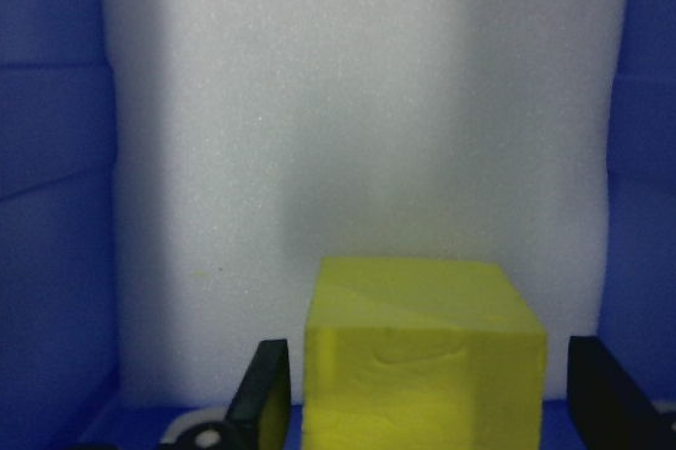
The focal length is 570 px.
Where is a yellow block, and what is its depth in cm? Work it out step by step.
Location: (422, 352)
Endpoints: (304, 354), (546, 354)
Size in the image = 546 - 304 = 242 px
Physical size ≈ 6.0 cm
Distance from the camera = focal length * physical size / size in the image = 570 * 6.0 / 242 = 14.1 cm
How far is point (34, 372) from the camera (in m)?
0.153
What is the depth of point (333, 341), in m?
0.140
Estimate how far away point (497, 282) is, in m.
0.178
